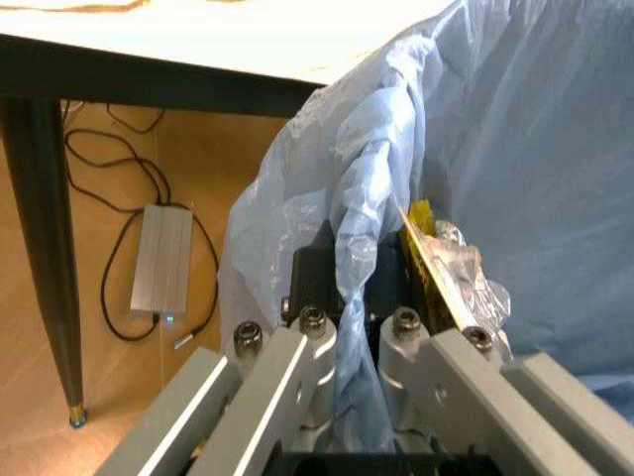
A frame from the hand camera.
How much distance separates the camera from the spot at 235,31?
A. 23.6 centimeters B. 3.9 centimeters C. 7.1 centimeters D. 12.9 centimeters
A.
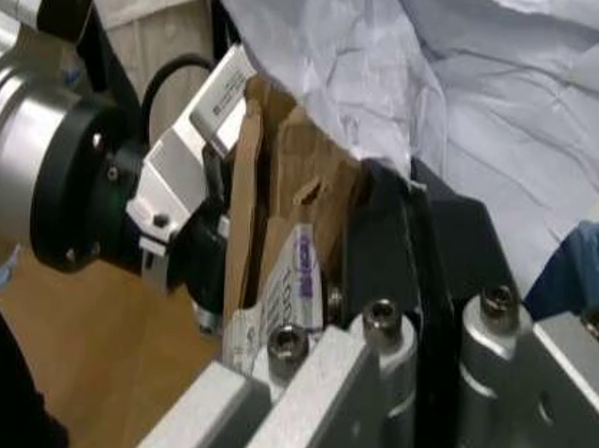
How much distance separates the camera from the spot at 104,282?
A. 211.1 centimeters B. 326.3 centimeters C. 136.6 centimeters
A.
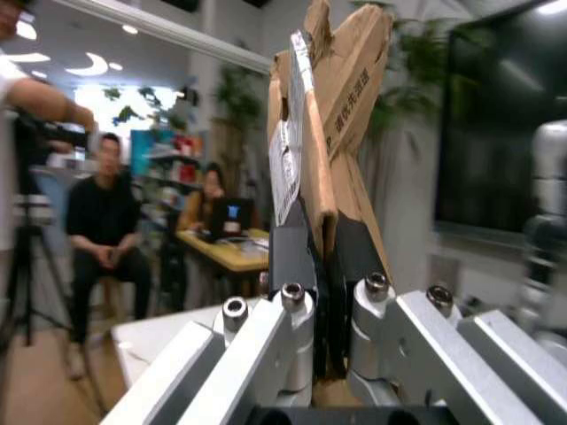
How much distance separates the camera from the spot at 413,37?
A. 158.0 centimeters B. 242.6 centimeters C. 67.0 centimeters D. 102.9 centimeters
B.
